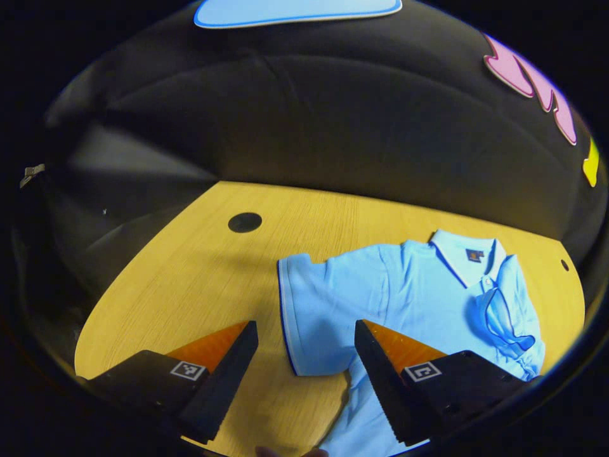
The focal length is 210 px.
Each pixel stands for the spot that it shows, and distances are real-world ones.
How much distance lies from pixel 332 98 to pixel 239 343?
11.73 inches

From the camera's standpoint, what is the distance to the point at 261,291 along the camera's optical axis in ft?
0.681

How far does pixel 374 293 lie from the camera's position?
21.2 centimetres

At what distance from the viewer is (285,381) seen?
129 mm

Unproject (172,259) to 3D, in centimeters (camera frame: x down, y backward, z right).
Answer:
(4.4, -22.6, -17.3)

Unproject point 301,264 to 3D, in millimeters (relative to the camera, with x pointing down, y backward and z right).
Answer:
(49, -242, -4)

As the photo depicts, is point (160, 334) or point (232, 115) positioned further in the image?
point (232, 115)

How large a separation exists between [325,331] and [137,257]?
27.1 cm

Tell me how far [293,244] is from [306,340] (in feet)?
0.467

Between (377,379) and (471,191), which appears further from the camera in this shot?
(471,191)

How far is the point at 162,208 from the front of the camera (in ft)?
1.251

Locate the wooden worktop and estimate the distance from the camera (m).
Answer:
(188,285), 0.198 m

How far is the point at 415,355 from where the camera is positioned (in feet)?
0.252

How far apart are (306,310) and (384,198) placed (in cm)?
27.8

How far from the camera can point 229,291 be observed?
0.201 meters

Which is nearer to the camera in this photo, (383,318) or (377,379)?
(377,379)

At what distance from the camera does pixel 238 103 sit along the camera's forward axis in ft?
0.762

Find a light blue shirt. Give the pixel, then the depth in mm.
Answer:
(410,298), 204 mm

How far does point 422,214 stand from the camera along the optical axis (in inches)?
13.34
